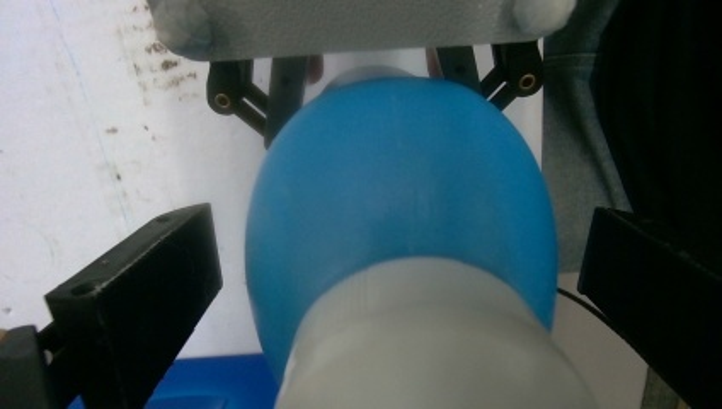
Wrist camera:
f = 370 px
What's the range from the camera to the surface at [7, 191]? No need to be exact. Answer: 26 centimetres.
Which is farther from the spot the photo was taken from, the surface at [183, 263] or the surface at [103, 79]? Answer: The surface at [103, 79].
I need to know: is the surface at [618, 178] nearer the camera than the surface at [174, 195] is? (yes/no) Answer: No.
In this picture, how far from the camera is the surface at [622, 282]? No need to be exact. Answer: 8 centimetres.
Estimate depth: the surface at [225, 205]. No need to be exact. Answer: 26 centimetres.
